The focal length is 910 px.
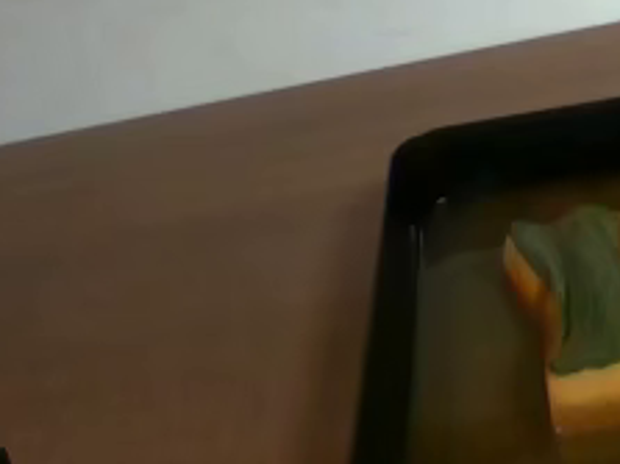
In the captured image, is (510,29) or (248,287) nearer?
(248,287)

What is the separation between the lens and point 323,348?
0.40 metres

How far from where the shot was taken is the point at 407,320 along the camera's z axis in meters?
0.38

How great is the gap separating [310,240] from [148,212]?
12.1 centimetres

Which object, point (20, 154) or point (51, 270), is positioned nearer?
point (51, 270)

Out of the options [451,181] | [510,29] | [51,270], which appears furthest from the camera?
[510,29]

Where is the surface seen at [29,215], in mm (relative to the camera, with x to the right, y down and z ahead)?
(-167, -11, 588)

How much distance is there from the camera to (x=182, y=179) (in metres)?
0.57

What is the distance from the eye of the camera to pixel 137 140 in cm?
63.7

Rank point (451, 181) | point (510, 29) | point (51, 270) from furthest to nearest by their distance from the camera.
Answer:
point (510, 29)
point (51, 270)
point (451, 181)

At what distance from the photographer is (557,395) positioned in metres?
0.30

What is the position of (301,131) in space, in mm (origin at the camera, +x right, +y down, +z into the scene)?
(-4, -64, 580)

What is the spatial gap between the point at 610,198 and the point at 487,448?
0.15 metres

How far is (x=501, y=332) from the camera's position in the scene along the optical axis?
0.36 meters

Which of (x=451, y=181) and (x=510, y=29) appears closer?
(x=451, y=181)

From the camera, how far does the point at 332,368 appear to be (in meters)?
0.38

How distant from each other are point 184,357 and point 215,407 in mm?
42

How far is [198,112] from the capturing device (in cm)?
65.1

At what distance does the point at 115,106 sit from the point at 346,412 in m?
0.38

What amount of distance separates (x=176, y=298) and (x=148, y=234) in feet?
0.24

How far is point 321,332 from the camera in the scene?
1.330ft

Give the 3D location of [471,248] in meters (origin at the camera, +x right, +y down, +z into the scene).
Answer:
(0.076, 0.008, 0.418)

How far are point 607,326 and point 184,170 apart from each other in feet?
1.08
